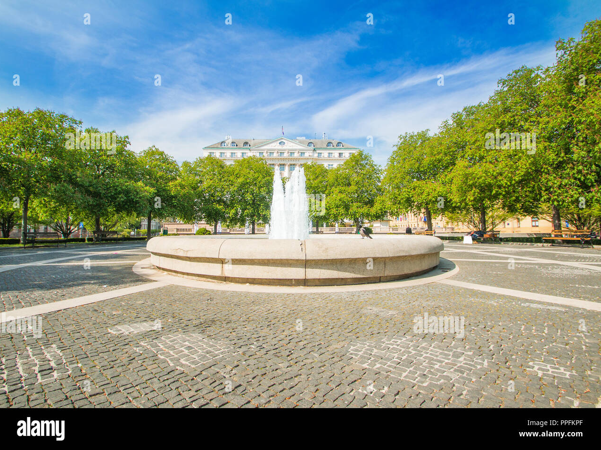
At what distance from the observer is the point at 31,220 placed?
134 feet

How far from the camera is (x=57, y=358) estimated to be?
3.07 m

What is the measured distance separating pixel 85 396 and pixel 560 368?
471 cm

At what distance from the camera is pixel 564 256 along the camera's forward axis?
13608 mm

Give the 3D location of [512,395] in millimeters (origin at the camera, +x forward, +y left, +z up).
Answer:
(2444, -1907, -1541)

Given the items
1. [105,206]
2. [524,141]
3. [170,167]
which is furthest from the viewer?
[170,167]

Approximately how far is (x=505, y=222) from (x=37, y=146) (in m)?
66.0

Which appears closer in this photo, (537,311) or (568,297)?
(537,311)

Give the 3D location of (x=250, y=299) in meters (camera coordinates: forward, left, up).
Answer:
(5.76, 1.07, -1.58)

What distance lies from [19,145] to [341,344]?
1202 inches

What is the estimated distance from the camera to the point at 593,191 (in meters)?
16.8

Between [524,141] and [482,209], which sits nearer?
[524,141]

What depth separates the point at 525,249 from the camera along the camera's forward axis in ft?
60.2

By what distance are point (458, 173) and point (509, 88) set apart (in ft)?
29.8

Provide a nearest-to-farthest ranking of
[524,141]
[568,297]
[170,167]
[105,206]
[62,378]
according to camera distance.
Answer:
[62,378] < [568,297] < [524,141] < [105,206] < [170,167]

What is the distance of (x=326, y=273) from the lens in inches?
271

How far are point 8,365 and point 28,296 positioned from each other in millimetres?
3997

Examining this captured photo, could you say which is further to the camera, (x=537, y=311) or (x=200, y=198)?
(x=200, y=198)

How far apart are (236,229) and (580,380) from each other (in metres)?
51.0

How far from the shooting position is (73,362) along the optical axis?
2.99 m

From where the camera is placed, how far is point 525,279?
7811 mm

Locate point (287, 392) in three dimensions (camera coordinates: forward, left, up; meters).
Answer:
(2.46, 0.12, -1.53)

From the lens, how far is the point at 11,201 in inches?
981
